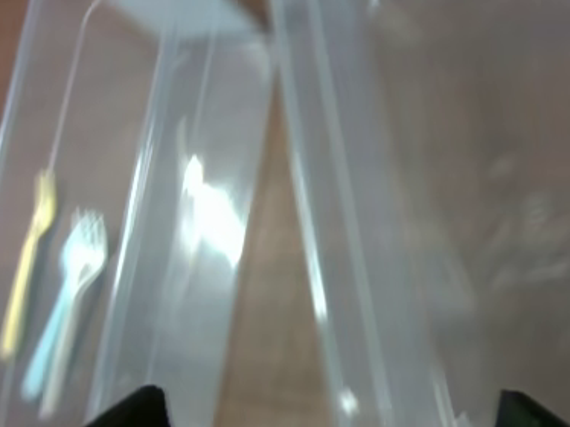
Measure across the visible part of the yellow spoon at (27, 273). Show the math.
Physical size ≈ 16.5 cm
Endpoints: (8, 358), (51, 172)
Size in the image = √((51 − 8)² + (358 − 172)²) = 191 px
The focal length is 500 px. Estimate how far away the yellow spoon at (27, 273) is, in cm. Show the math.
Depth = focal length × physical size / size in the image = 500 × 16.5 / 191 = 43.2 cm
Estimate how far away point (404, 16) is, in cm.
29.6
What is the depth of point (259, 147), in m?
0.331
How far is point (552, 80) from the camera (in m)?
0.251
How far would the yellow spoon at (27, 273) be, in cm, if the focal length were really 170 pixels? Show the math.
Depth = focal length × physical size / size in the image = 170 × 16.5 / 191 = 14.7 cm
